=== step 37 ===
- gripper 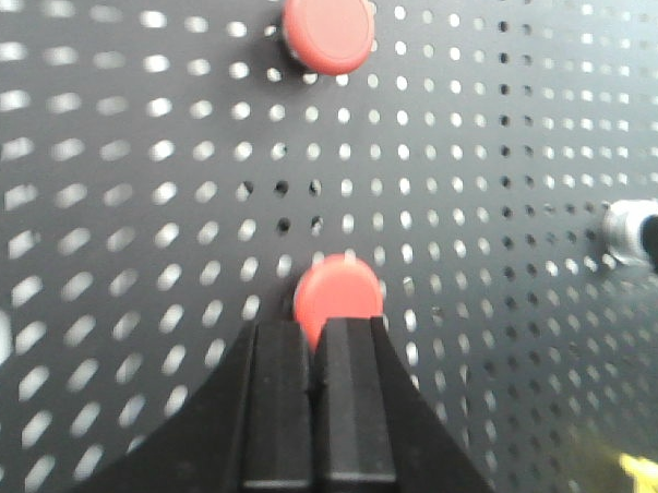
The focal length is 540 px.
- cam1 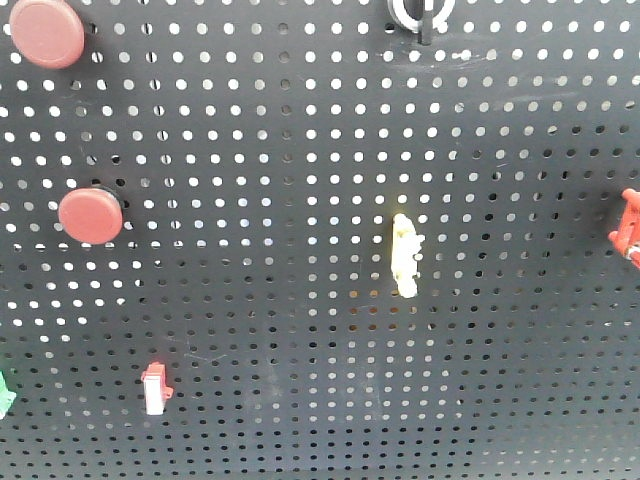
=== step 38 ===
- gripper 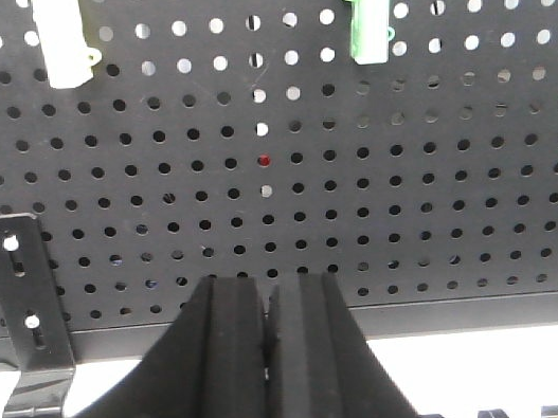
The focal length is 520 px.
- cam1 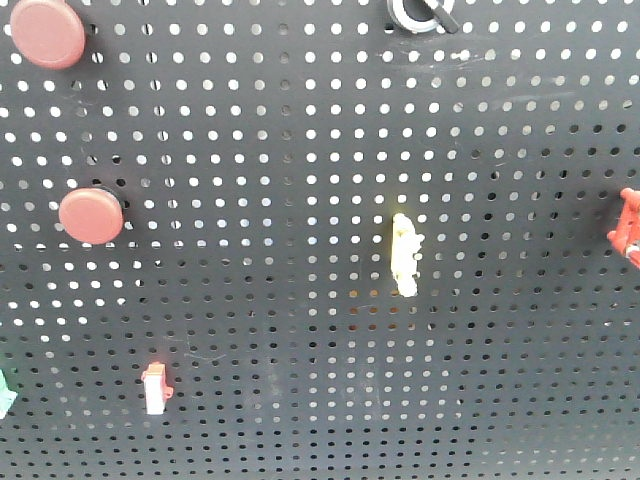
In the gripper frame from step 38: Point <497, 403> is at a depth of 28.8 centimetres.
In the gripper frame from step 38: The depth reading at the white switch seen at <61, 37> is 20.7 centimetres.
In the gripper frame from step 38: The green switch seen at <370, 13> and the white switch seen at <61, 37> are 12.6 centimetres apart.
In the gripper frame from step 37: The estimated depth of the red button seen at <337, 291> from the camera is 21.6 centimetres.
